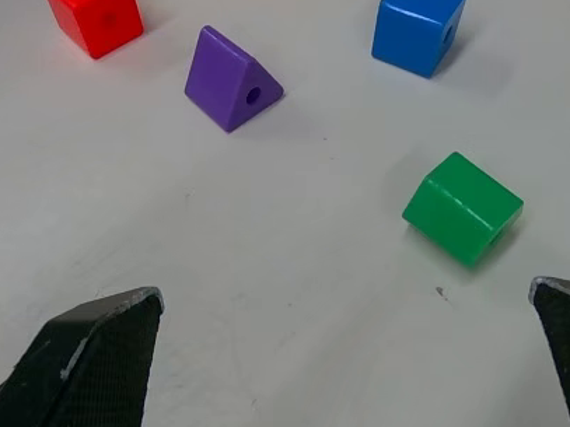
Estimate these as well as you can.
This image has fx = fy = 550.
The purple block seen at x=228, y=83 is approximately 0.034 m in width.
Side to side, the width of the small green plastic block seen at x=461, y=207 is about 0.030 m.
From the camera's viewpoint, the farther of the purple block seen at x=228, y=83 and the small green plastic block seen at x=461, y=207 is the purple block.
